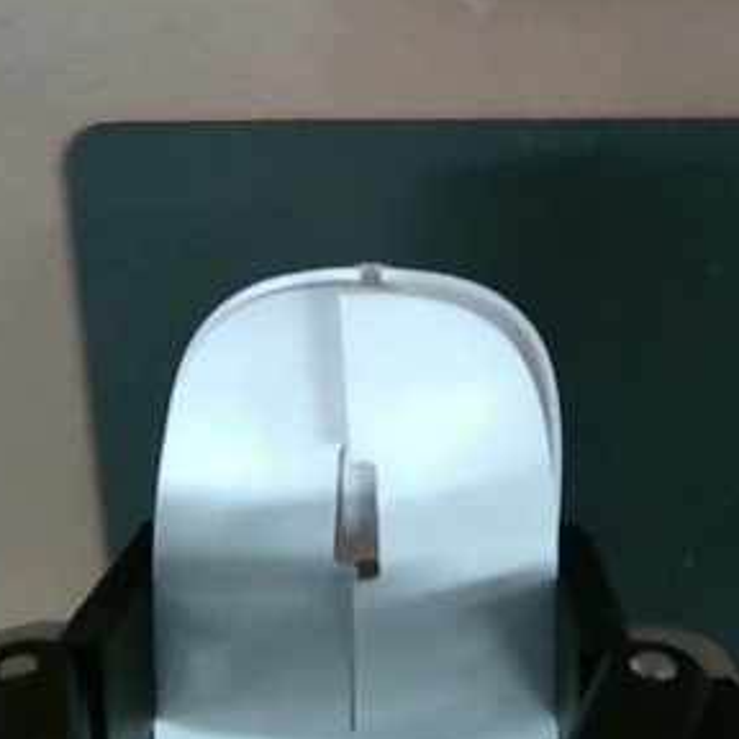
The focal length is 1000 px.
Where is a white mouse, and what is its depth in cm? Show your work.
Location: (355, 475)
Opposite edges: (155, 550), (555, 550)
Apparent span = 555 - 155 = 400 px
Real span ~ 5.4 cm
Depth = focal length * real span / apparent span = 1000 * 5.4 / 400 = 13.5 cm
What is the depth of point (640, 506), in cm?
23.8
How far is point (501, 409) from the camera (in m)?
0.13
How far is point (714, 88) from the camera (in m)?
0.21
